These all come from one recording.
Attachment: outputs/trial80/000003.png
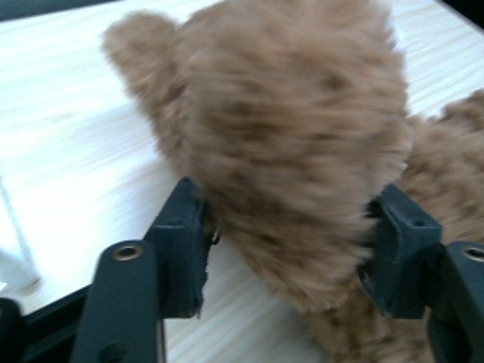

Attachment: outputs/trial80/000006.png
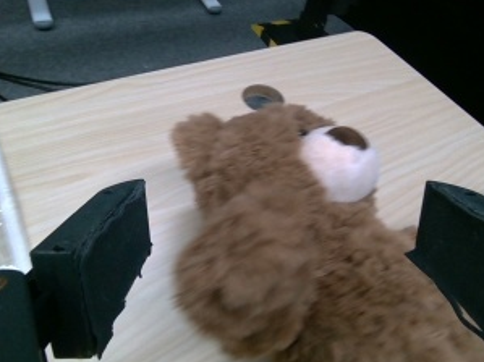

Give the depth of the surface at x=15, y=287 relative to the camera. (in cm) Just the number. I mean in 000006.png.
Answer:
6.2
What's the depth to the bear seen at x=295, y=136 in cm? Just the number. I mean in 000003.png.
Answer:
7.6
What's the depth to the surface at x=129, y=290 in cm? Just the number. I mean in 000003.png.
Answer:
5.9
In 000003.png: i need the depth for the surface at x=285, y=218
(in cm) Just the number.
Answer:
8.2
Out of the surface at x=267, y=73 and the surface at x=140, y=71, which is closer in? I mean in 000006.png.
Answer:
surface at x=267, y=73
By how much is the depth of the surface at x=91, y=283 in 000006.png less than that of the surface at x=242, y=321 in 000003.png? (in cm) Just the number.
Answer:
10.6
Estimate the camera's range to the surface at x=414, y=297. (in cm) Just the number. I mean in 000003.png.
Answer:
7.5
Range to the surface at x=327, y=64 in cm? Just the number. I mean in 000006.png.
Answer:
47.0
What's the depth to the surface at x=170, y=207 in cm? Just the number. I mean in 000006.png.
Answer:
30.2
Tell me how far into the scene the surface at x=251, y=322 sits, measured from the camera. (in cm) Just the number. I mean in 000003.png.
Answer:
17.4
